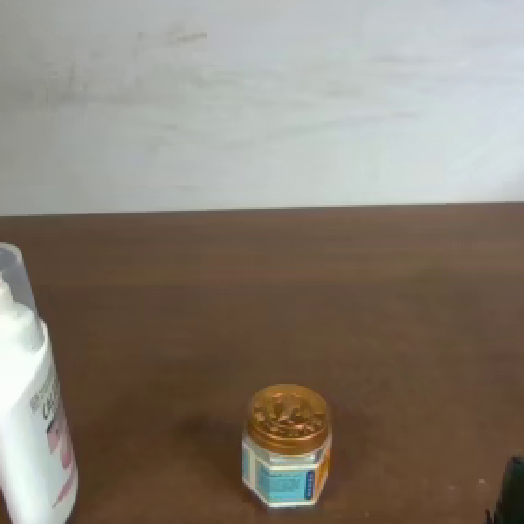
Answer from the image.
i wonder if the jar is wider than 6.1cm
No

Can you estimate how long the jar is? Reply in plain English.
It's 5.9cm long.

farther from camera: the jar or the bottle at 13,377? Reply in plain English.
I think the jar.

